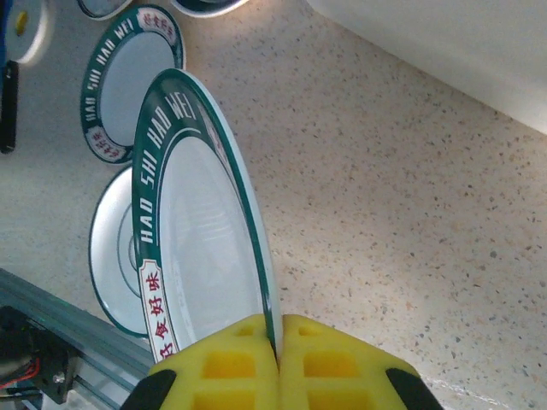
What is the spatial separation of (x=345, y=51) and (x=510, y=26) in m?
0.106

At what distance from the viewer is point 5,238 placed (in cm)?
53.6

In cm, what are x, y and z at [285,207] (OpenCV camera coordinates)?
(0.9, 0.0, 27.7)

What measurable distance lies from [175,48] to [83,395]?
42.0 cm

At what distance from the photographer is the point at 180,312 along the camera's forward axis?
0.170 metres

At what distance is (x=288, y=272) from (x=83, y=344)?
30.7 cm

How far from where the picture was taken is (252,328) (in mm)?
81

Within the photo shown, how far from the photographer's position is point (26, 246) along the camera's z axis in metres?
0.500

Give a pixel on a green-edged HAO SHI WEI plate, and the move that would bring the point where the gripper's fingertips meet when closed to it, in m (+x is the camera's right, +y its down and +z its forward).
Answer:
[205,257], offset (-0.033, -0.012, 0.061)

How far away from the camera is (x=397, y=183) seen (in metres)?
0.233

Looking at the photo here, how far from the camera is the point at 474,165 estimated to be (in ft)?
0.689

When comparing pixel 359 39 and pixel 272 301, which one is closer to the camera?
pixel 272 301

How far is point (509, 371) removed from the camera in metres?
0.193

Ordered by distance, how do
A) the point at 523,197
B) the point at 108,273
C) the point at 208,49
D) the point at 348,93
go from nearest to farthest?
the point at 523,197 < the point at 348,93 < the point at 208,49 < the point at 108,273

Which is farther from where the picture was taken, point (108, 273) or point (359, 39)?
point (108, 273)

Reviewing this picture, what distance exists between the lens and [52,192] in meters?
0.472

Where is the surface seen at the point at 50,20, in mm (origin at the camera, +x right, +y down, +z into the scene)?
(-346, -291, 511)

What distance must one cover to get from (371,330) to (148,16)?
15.23 inches
